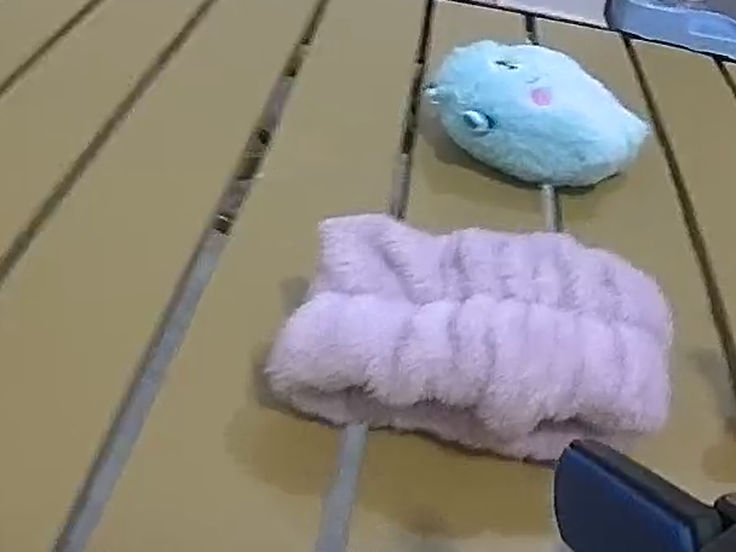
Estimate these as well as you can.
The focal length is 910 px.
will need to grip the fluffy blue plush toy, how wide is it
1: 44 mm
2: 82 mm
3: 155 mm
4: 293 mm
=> 2: 82 mm
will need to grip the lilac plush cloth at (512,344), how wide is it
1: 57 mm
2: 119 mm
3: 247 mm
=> 1: 57 mm
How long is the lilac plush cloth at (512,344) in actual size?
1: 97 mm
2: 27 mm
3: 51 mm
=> 1: 97 mm
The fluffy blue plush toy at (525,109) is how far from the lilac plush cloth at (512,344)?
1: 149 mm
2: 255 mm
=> 1: 149 mm
